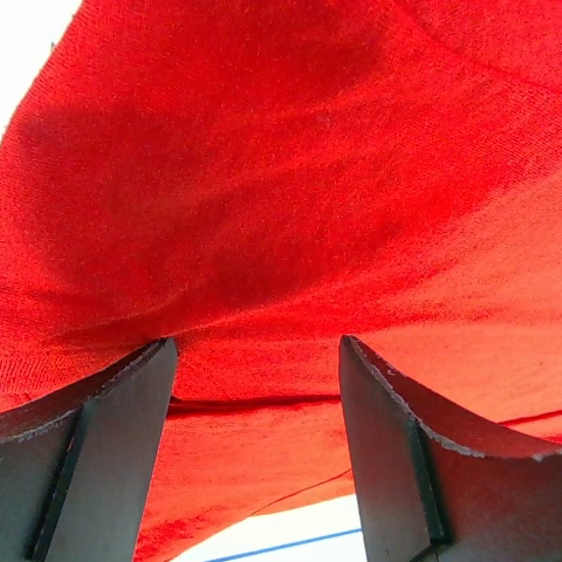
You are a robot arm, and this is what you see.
<question>To get my fingers lined up with the red t-shirt seen at <255, 182>, which way and how far do I move sideways?</question>
<answer>That's 0.2 cm right.</answer>
<question>What is the remaining forward travel for the fingers to reach the red t-shirt seen at <255, 182>?</question>
<answer>0.9 cm from the fingertips.</answer>
